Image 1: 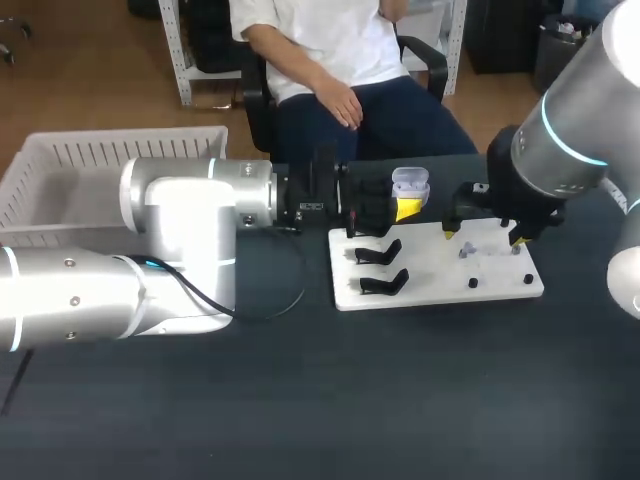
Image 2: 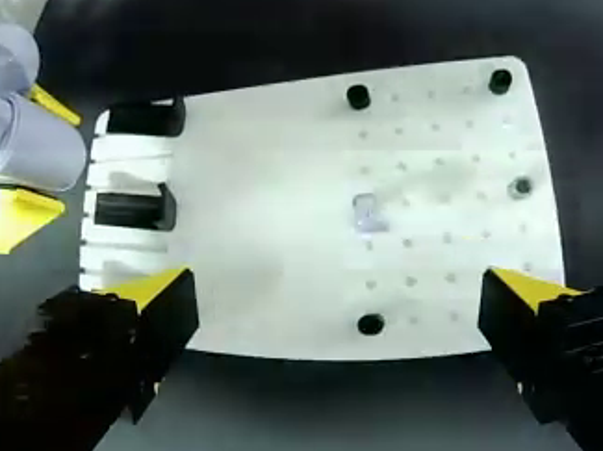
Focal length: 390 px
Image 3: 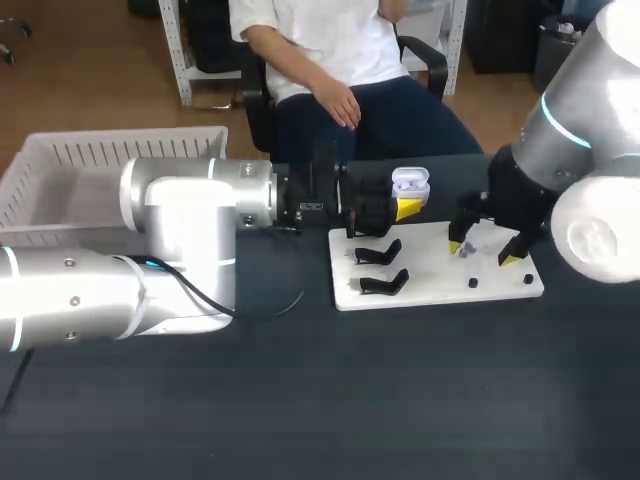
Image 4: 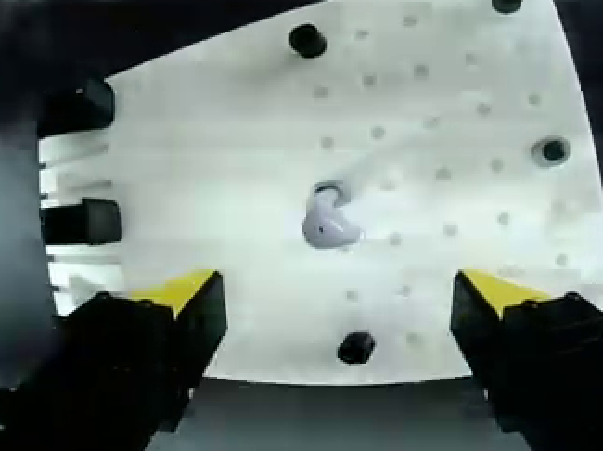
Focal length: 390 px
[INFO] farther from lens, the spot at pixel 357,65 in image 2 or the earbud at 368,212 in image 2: The spot at pixel 357,65 in image 2.
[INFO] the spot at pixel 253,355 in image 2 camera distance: 20.8 cm.
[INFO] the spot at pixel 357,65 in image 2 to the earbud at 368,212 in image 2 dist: 9.6 cm.
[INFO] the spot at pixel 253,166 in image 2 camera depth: 22.3 cm.
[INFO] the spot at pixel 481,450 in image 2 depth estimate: 17.2 cm.
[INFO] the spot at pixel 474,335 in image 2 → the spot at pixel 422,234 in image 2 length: 5.8 cm.
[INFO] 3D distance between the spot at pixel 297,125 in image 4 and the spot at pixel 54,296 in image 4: 20.3 cm.
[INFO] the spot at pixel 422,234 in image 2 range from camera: 19.1 cm.
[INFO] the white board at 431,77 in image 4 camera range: 13.1 cm.
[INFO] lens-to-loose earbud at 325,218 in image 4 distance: 11.6 cm.
